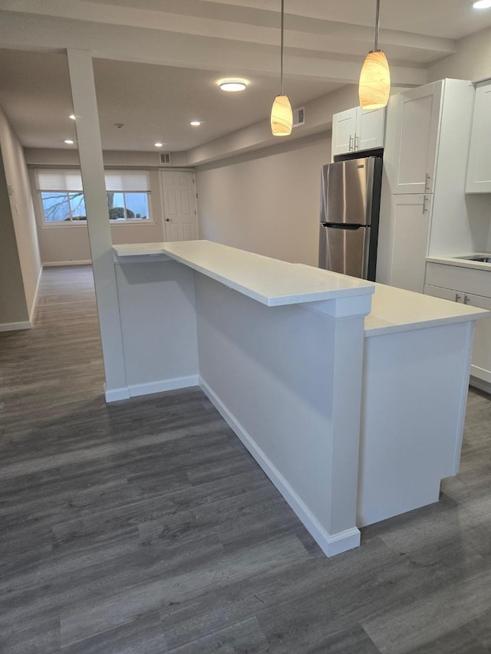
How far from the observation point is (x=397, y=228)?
11.3ft

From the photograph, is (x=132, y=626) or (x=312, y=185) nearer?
(x=132, y=626)

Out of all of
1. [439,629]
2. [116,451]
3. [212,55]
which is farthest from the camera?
[212,55]

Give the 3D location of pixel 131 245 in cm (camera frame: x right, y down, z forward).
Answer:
(-82, -59, 309)

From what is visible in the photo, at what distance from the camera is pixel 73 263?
974 centimetres

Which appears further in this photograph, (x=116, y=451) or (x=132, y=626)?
(x=116, y=451)

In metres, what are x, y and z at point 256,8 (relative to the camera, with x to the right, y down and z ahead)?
(0.07, -1.93, 2.60)

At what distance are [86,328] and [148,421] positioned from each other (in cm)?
245

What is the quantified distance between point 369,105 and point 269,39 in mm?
1398

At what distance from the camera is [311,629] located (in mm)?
1384

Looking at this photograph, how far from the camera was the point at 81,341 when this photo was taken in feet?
14.5

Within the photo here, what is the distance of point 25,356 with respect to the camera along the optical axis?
4.04 meters

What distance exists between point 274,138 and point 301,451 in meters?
5.02

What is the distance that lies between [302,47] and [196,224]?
750 centimetres

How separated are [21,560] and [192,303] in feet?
6.33

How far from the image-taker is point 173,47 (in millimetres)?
2826

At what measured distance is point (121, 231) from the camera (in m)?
9.73

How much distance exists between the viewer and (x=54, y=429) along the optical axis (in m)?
2.70

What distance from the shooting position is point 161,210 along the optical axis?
997 centimetres

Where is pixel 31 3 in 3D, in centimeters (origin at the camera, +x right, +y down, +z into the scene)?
(-116, -175, 233)

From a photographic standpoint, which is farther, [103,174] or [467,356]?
[103,174]

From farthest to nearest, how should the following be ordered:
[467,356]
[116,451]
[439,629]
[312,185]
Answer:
[312,185] > [116,451] > [467,356] > [439,629]

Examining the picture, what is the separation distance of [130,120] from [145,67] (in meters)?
2.33
